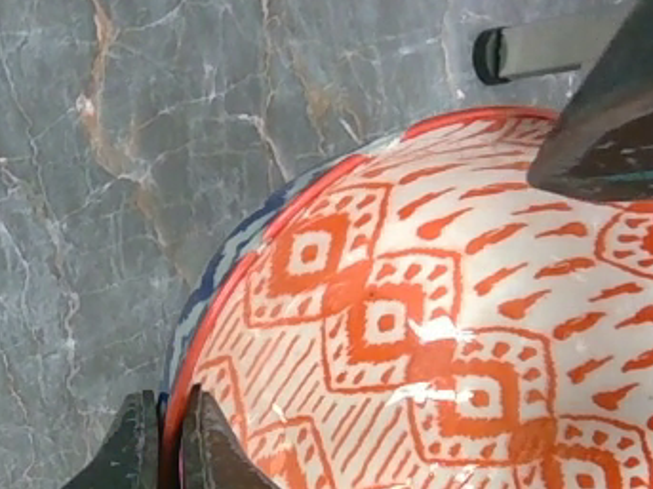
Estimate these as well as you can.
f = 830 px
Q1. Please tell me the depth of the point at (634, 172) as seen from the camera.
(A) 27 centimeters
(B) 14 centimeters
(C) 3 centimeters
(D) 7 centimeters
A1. B

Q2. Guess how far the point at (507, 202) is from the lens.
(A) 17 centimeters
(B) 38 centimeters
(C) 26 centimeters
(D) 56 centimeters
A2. A

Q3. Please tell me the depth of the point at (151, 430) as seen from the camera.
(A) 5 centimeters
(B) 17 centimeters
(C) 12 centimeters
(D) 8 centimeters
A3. C

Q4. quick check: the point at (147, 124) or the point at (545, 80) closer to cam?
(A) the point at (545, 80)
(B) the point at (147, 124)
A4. B

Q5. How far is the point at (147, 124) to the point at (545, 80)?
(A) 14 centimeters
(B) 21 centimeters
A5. B

